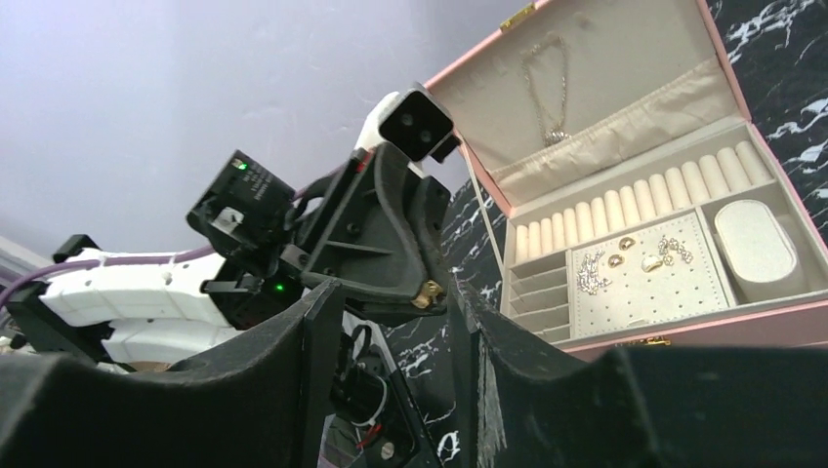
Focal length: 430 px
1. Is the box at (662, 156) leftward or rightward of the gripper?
My answer: right.
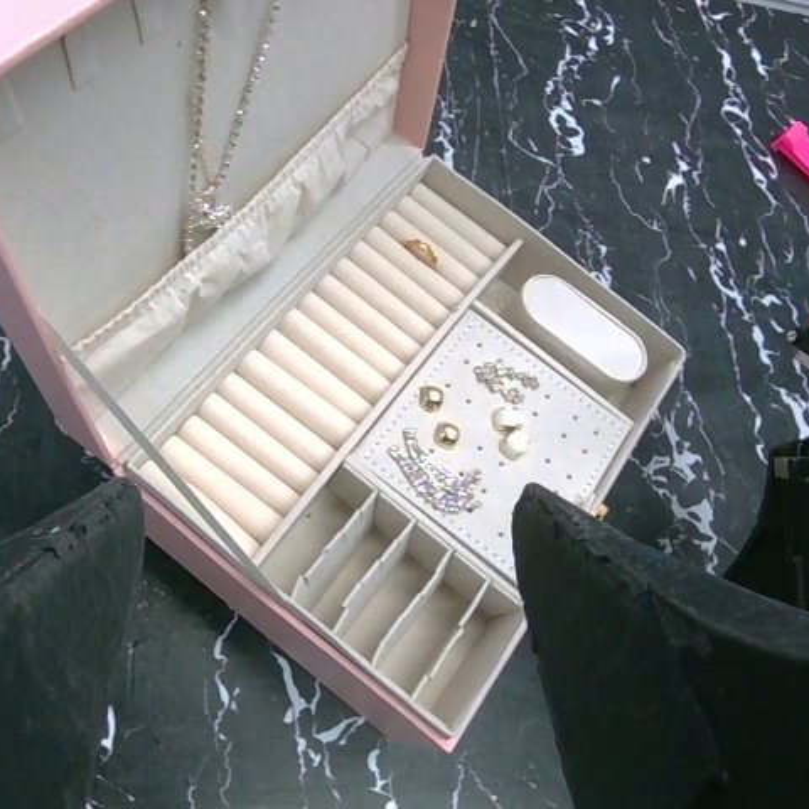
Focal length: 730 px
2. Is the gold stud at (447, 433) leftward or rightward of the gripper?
My answer: right.
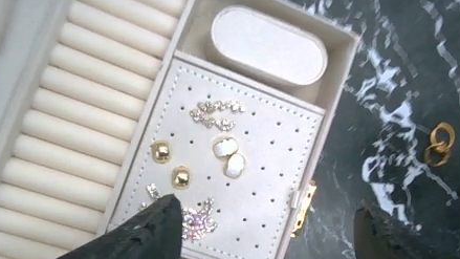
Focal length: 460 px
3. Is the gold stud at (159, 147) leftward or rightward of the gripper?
My answer: left.
